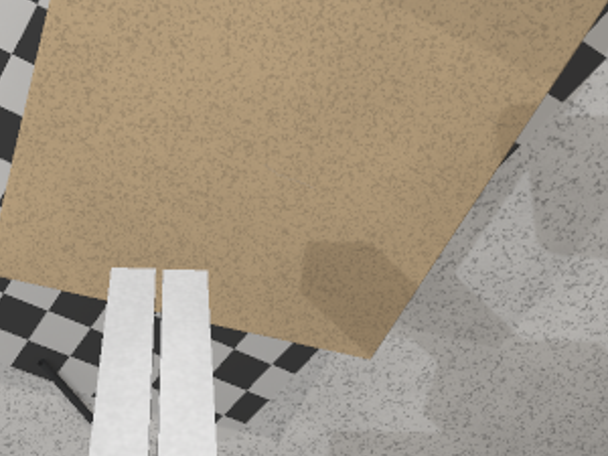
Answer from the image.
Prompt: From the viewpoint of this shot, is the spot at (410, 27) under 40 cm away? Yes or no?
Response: yes

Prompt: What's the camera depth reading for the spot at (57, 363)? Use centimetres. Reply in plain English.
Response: The depth is 24.1 cm.

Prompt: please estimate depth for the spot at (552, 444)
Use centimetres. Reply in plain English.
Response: Roughly 30.2 cm.

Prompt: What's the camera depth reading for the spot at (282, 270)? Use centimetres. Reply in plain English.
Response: Looks like 18.4 cm.

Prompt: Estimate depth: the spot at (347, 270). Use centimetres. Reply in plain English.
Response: The spot at (347, 270) sits about 18.7 cm away.

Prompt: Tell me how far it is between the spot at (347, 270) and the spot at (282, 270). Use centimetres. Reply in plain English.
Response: 1.6 cm or so.

